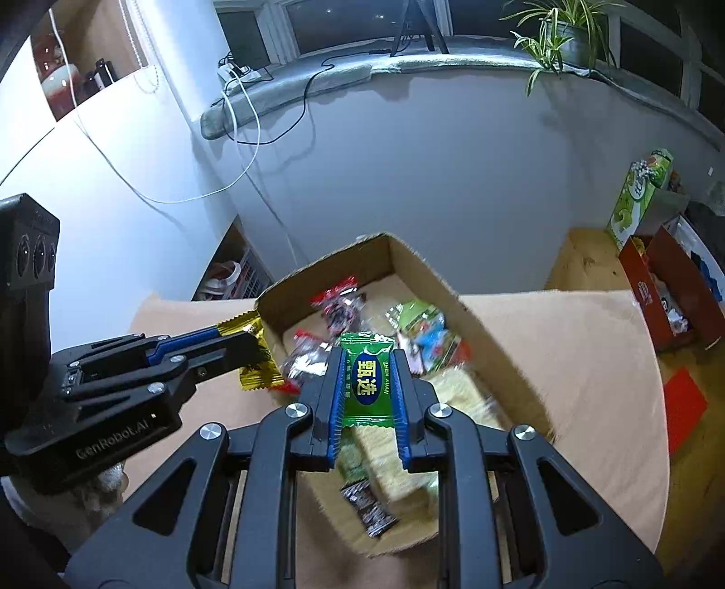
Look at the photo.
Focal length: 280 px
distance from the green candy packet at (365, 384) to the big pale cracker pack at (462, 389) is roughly 4.8 inches
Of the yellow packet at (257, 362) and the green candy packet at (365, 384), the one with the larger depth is the yellow packet.
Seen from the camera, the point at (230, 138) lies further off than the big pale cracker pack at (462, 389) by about 13.7 inches.
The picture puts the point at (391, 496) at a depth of 6.5 inches.
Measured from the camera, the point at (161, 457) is 9.1 inches away.
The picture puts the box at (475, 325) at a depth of 8.4 inches.
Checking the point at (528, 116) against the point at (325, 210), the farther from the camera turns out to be the point at (325, 210).
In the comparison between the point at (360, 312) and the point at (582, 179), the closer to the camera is the point at (360, 312).
